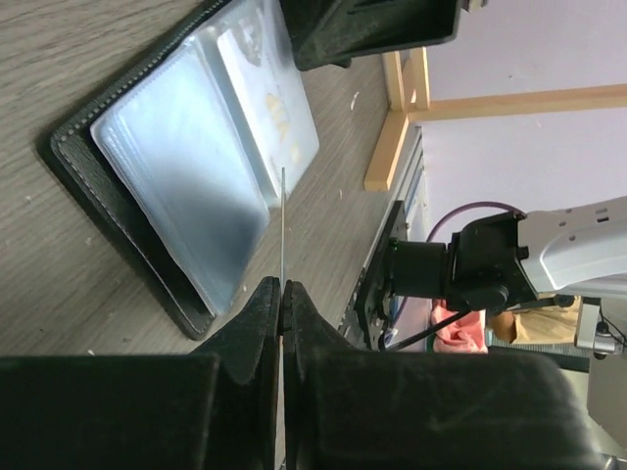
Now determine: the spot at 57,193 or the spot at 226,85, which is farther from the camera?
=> The spot at 226,85.
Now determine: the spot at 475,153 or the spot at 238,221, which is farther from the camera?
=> The spot at 475,153.
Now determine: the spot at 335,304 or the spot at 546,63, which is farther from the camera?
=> The spot at 546,63.
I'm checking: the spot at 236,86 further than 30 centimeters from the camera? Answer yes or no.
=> No.
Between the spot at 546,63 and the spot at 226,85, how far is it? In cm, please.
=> 57.9 centimeters.
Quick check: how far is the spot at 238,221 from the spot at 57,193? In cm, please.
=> 8.5 centimeters.
